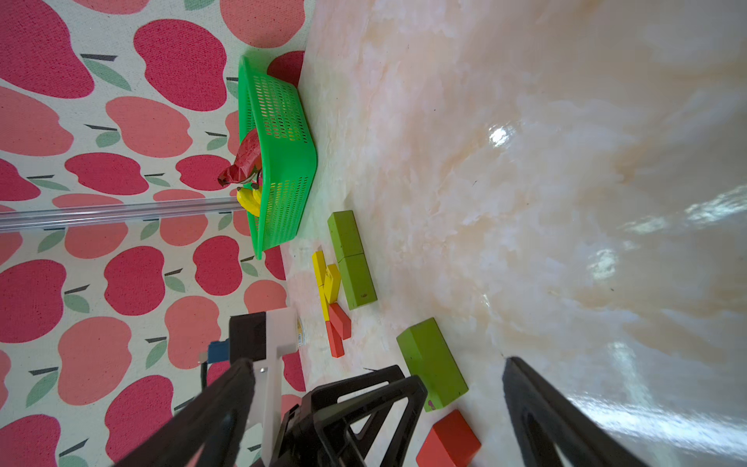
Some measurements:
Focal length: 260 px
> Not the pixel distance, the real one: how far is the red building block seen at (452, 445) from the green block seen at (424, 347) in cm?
7.0 cm
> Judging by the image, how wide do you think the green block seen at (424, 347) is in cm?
3.9 cm
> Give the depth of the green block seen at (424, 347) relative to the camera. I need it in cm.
22.7 cm
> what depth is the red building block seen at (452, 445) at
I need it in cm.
20.9 cm
